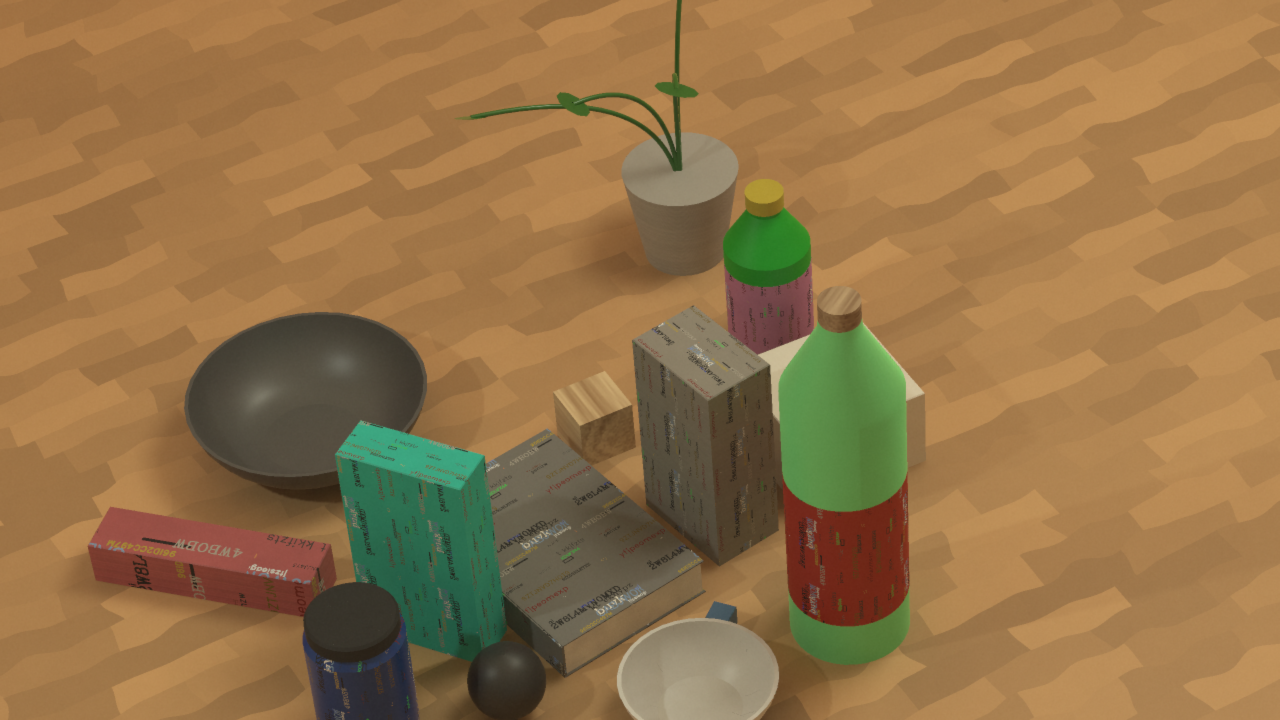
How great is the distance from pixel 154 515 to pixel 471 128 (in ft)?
1.80

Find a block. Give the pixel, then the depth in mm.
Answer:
[595,418], 2671 mm

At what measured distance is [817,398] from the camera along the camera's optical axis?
7.775 feet

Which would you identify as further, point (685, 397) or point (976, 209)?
point (976, 209)

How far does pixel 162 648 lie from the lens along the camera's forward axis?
2.58 m

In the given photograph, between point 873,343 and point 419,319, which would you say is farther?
point 419,319

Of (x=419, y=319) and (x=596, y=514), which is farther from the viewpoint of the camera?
(x=419, y=319)

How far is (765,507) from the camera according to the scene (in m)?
2.60

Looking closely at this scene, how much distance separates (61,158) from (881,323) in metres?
0.75

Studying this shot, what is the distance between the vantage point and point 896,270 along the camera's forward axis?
9.341ft

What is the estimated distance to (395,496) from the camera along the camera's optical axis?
97.01 inches

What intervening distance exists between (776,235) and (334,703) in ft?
1.69

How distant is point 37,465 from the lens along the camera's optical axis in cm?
273.8

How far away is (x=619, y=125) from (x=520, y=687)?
0.70 meters

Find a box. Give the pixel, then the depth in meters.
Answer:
(424,535), 2.478 meters

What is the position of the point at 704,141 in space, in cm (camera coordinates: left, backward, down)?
(-5.3, -285.1, -17.8)

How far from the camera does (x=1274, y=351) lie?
9.008ft

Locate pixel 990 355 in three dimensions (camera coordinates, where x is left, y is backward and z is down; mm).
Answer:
(-277, -2763, -4)

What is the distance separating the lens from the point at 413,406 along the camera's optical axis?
8.910 ft
